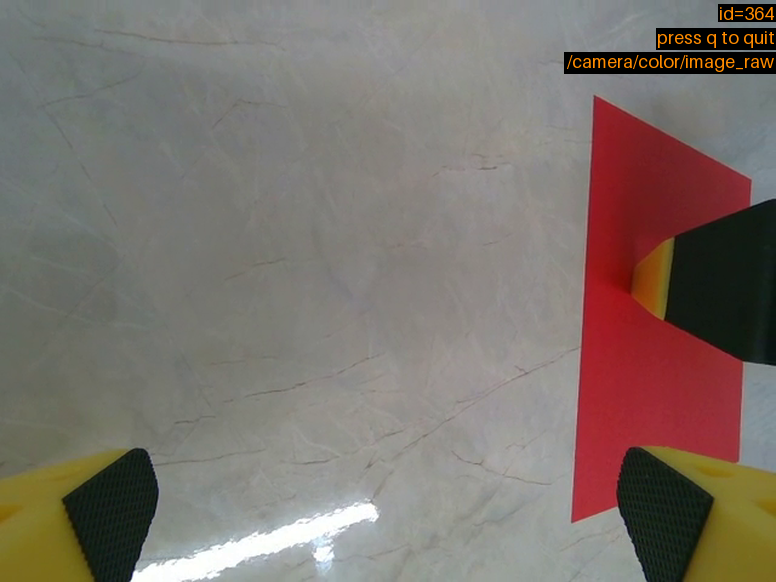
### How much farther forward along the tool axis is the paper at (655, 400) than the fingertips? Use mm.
about 130 millimeters

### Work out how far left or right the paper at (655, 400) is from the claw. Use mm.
right by 144 millimeters

